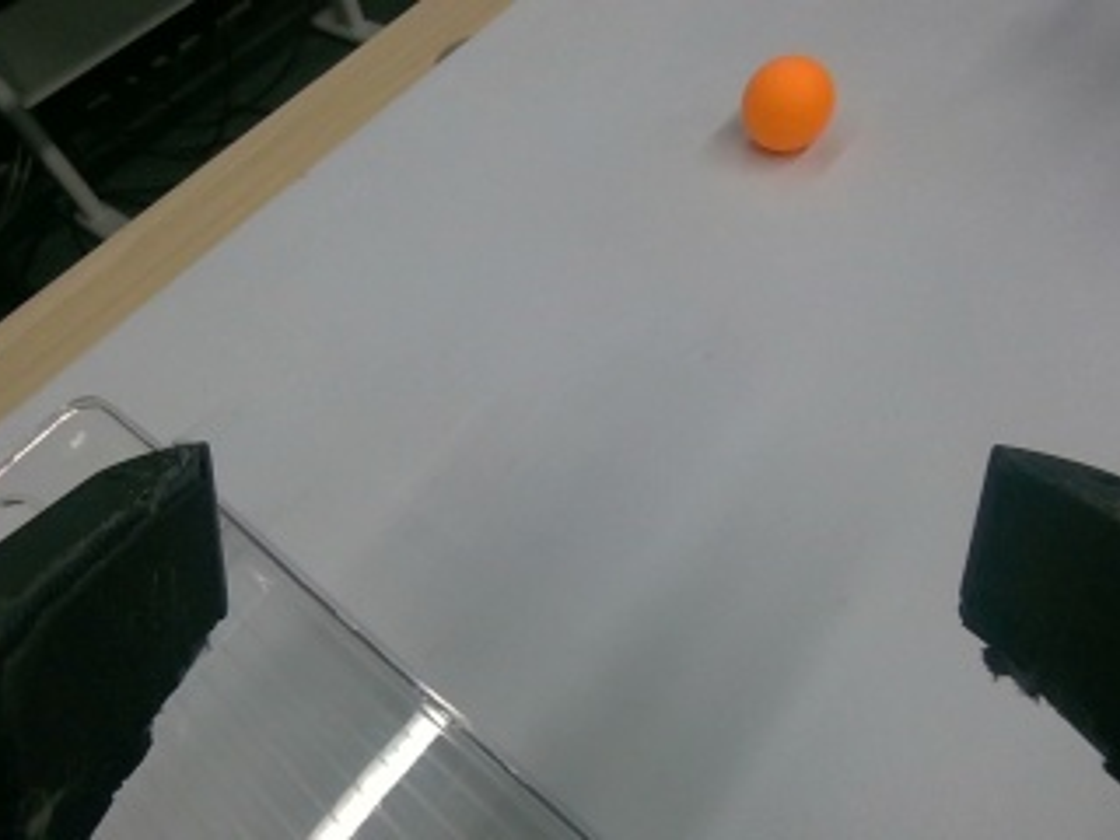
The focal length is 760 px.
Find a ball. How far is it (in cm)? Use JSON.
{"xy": [789, 103], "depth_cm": 33.0}
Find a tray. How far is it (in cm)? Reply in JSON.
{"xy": [288, 698], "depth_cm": 25.4}
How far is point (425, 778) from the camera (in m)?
0.23
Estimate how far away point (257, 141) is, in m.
0.48
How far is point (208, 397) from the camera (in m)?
0.34
